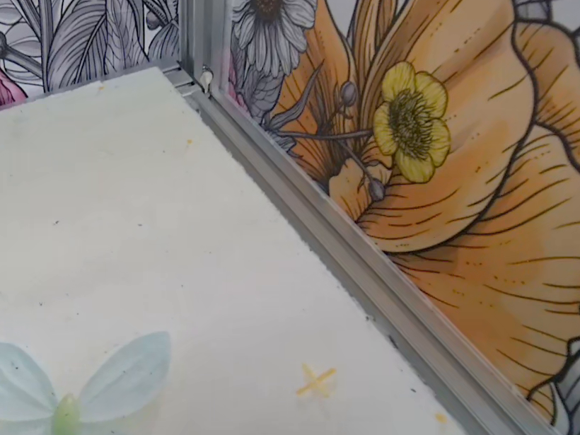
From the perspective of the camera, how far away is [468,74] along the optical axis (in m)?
0.291

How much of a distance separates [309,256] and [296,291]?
0.026m

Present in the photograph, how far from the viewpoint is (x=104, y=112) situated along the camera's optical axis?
0.377 metres

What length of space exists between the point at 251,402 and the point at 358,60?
22.2 centimetres

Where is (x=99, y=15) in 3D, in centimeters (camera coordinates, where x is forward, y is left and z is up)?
(42.2, 16.9, 17.0)

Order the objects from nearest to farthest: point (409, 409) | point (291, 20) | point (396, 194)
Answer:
point (409, 409) → point (396, 194) → point (291, 20)

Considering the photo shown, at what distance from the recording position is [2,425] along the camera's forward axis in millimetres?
189

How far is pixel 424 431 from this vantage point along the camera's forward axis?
22.9cm

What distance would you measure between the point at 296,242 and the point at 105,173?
14.1 cm

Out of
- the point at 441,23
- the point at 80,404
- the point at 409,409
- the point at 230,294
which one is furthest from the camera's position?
the point at 441,23

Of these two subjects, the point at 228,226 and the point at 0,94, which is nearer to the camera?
the point at 228,226

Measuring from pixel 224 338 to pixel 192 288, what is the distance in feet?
0.118

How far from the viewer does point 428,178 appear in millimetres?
327

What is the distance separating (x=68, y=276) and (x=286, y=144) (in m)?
0.234

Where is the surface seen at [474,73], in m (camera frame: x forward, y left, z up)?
(0.290, -0.083, 0.063)

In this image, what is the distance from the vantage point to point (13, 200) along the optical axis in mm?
296

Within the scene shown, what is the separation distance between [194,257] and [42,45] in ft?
0.857

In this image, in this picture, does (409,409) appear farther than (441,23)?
No

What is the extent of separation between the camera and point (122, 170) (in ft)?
1.084

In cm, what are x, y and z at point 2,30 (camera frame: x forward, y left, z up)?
(37.5, 23.9, 15.2)

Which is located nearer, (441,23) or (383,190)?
(441,23)

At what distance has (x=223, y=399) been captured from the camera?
0.221 meters

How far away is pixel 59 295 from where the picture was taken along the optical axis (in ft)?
0.812
